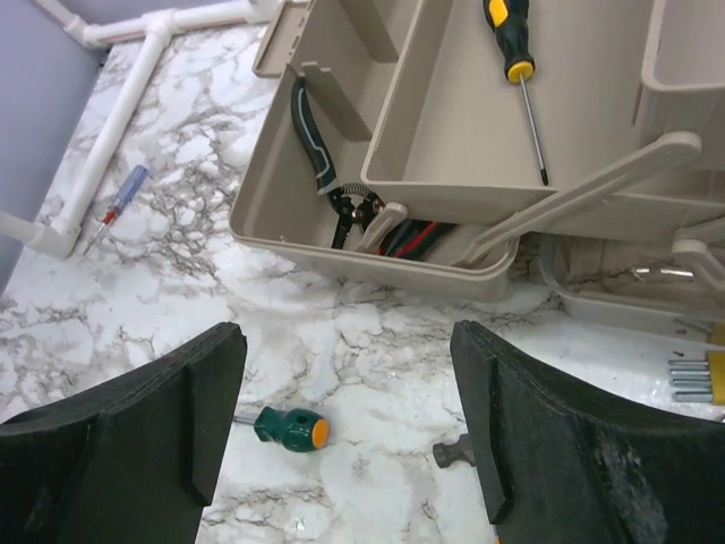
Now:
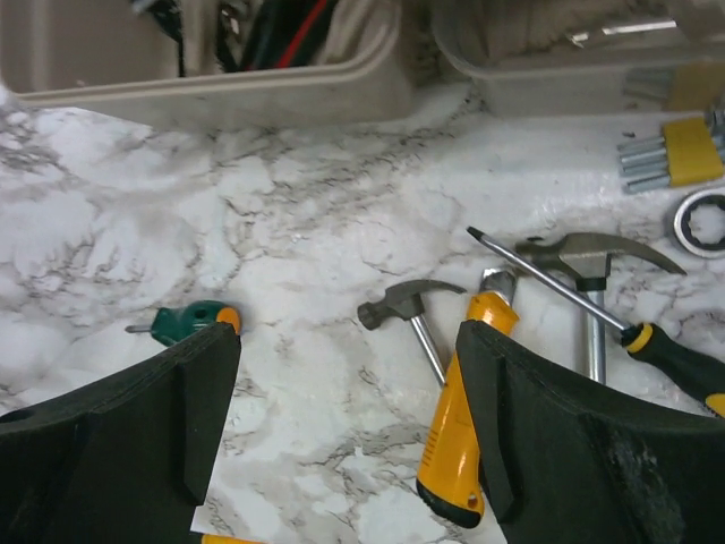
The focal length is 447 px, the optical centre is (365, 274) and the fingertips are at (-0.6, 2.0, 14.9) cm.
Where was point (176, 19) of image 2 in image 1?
[343, 201]
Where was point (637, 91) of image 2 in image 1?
[686, 322]
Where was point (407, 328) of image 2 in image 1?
[472, 473]
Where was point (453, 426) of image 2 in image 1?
out of view
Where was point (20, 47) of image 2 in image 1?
[245, 207]
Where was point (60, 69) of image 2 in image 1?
[261, 223]
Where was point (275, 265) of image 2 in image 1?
[368, 394]
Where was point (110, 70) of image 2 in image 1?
[288, 226]
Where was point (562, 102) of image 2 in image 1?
[625, 320]
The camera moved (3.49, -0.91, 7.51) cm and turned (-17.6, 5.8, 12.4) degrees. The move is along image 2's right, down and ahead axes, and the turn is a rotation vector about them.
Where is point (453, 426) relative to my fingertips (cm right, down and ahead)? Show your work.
Same point in image 1: out of view, so can't triangulate
Depth ≈ 23.9 cm
Right of the camera = (x − centre x) × depth ÷ focal length = (453 − 365) × 23.9 ÷ 447 = 4.7 cm
Down from the camera = (y − centre y) × depth ÷ focal length = (426 − 274) × 23.9 ÷ 447 = 8.1 cm
From the fingertips = (right, down, depth) − fingertips = (4.7, 8.1, 23.9) − (-0.6, 2.0, 14.9) = (5.3, 6.1, 9.0) cm
If I closed now, would that point be between the fingertips? no
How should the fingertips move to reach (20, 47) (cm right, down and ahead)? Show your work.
Same point in image 1: (245, 207)
Lens distortion: small
With the camera's turn undone = (245, 207) rotated by (17.6, -5.8, -12.4) degrees = (152, 88)
Shift in x = 152 − 20 = 132 px
Pixels from centre = 152 − 365 = -213 px
Depth = (focal length × move right − pixels from centre × move ahead) ÷ shift = (447 × 3.49 − (-213) × 7.51) ÷ 132 = (1560.03 − (-1599.63)) ÷ 132 = 3159.66 ÷ 132 = 23.9 cm
Right of the camera ≈ -18.7 cm
Down from the camera ≈ -12.3 cm
From the fingertips = (right, down, depth) − fingertips = (-18.7, -12.3, 23.9) − (-0.6, 2.0, 14.9) = (-18.1, -14.3, 9.0) cm
If I closed now, would that point be between the fingertips? no
